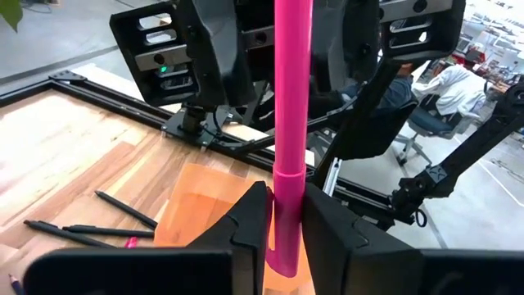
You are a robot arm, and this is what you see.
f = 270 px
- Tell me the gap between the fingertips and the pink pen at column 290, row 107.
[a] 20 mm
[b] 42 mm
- b
